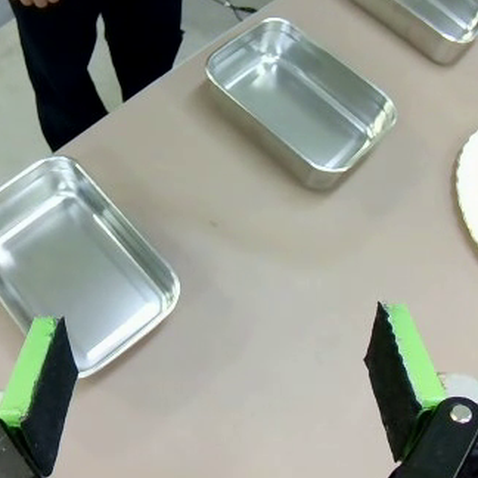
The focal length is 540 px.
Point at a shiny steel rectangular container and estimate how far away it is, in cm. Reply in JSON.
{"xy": [58, 253], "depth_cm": 49.6}
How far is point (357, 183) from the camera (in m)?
0.538
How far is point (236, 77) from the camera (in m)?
0.580
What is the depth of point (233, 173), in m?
0.540
